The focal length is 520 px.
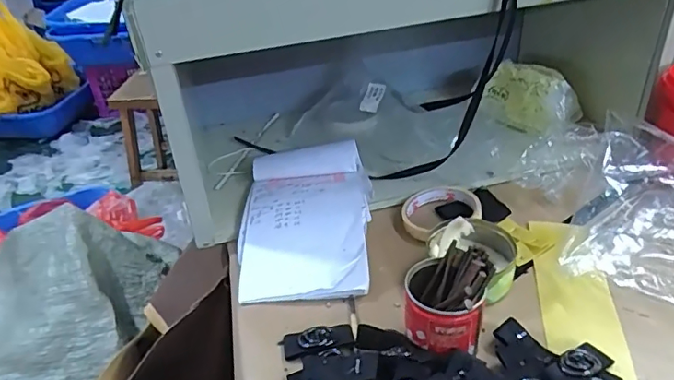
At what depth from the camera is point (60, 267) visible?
2.960 ft

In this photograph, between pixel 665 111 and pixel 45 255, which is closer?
pixel 665 111

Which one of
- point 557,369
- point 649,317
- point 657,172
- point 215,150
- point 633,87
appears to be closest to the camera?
point 557,369

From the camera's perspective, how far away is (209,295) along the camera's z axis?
59.4cm

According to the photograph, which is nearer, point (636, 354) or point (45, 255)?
point (636, 354)

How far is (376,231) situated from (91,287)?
1.794 ft

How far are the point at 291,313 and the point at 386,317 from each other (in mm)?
91

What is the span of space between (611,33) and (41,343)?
97.4 cm

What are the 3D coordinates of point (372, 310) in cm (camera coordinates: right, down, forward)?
(3.4, 11.6, 49.8)

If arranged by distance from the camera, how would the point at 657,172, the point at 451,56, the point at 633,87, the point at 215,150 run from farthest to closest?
the point at 451,56 > the point at 215,150 > the point at 633,87 > the point at 657,172

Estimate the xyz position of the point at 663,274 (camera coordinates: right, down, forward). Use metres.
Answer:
(0.316, 0.082, 0.500)

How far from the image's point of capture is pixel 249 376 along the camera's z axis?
1.451ft

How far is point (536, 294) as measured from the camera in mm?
499

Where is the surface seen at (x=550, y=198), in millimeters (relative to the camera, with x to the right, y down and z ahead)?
(254, 10, 615)

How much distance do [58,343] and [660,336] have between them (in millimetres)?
828

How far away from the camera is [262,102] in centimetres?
89.3

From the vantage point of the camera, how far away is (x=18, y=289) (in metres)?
0.93

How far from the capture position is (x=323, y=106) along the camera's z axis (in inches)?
32.22

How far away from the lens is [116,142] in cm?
263.9

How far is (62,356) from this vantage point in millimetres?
819

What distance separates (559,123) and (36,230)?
36.71 inches

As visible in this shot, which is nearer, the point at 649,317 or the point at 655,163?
the point at 649,317

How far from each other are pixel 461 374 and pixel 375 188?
30.5 centimetres
